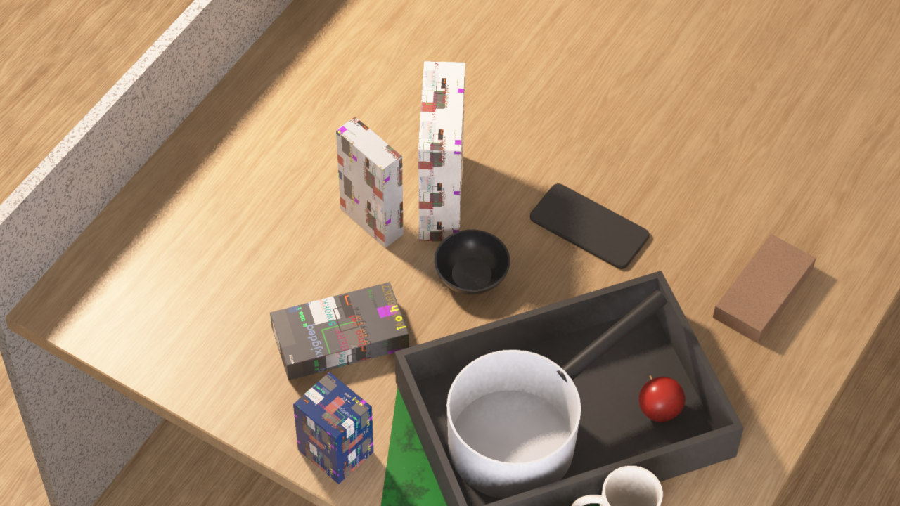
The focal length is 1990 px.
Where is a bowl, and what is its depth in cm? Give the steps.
Pixel: (472, 261)
Edges: (434, 262), (510, 262)
Size in pixels = 510 - 434 = 76 px
Real size ≈ 10.4 cm
Depth = focal length × real size / size in pixels = 1990 × 10.4 / 76 = 272.3 cm
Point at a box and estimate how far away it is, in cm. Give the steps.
Pixel: (441, 150)
Edges: (438, 241), (443, 62)
Size in pixels = √((443 - 438)² + (241 - 62)²) = 179 px
Real size ≈ 25.5 cm
Depth = focal length × real size / size in pixels = 1990 × 25.5 / 179 = 283.5 cm
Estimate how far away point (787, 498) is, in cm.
326.4
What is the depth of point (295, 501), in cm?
325.2
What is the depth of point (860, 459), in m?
3.308
